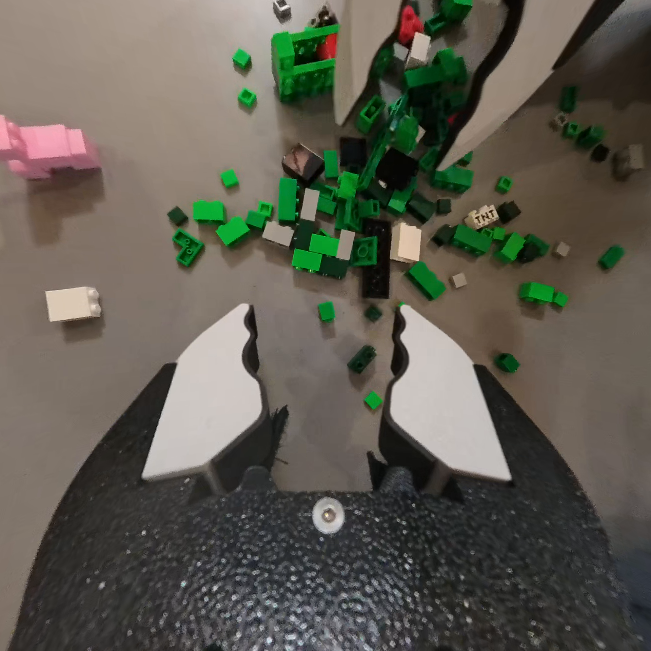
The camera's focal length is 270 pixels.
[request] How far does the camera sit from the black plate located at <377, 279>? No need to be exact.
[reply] 16 cm.
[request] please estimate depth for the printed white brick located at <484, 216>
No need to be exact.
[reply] Looks like 17 cm.
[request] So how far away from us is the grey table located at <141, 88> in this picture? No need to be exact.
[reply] About 16 cm from the camera.
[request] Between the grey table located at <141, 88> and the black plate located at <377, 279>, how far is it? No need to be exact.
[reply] I get 17 cm.
